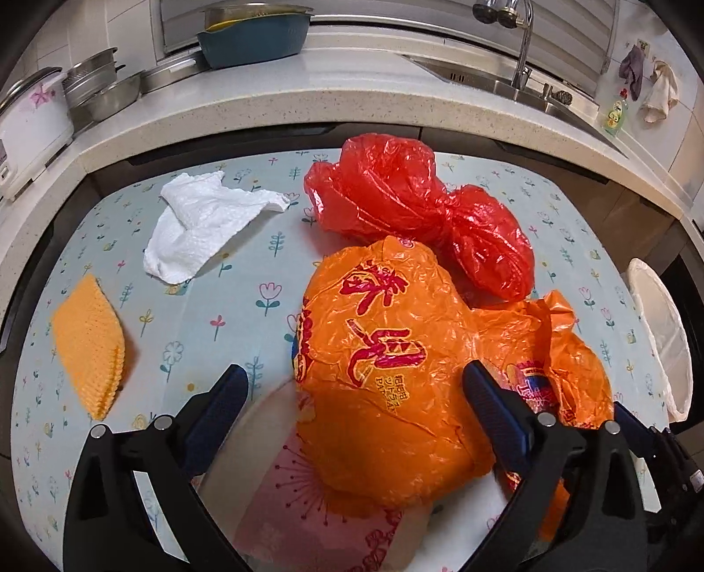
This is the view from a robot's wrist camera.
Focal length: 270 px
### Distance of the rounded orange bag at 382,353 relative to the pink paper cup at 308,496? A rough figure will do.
8 centimeters

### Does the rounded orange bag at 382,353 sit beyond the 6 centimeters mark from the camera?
Yes

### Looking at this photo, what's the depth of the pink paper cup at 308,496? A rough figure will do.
10 centimeters

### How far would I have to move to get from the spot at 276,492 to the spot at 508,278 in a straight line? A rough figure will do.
16 centimeters

